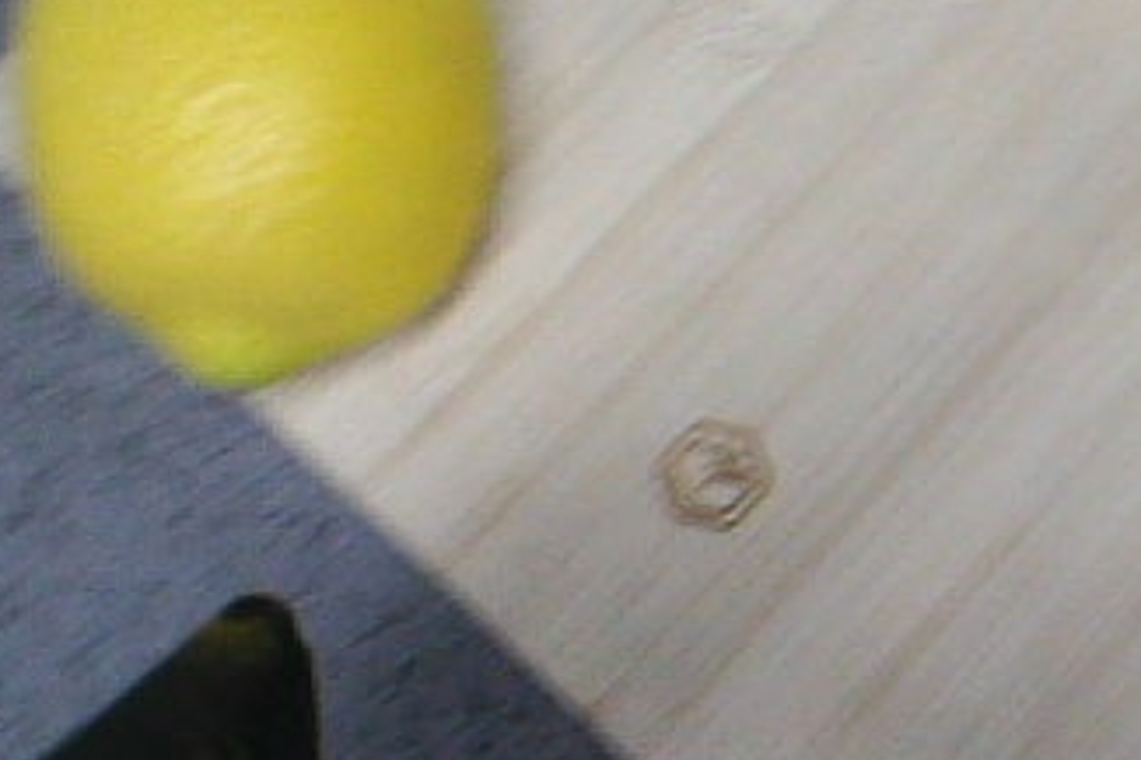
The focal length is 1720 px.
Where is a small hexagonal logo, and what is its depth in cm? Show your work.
Location: (708, 481)
Endpoints: (659, 476), (771, 476)
Span in pixels = 771 - 659 = 112 px
Real span ≈ 1.7 cm
Distance = focal length × real span / span in pixels = 1720 × 1.7 / 112 = 26.1 cm
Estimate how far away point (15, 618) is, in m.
0.275
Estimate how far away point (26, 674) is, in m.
0.272
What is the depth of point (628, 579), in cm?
25.7
